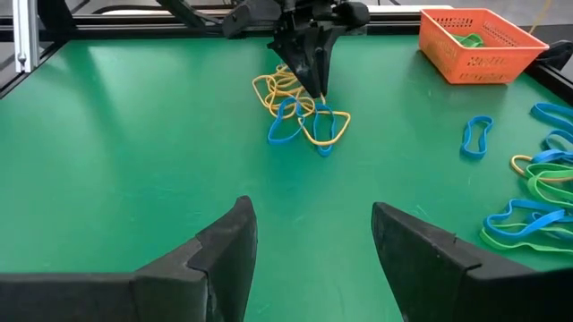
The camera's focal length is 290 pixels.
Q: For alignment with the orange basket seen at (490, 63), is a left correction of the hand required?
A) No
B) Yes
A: A
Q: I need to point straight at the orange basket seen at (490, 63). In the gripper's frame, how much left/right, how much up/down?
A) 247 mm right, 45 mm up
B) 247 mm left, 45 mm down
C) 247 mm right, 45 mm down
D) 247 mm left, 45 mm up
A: A
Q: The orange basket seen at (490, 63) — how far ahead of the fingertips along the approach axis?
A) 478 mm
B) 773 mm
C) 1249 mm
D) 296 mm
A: D
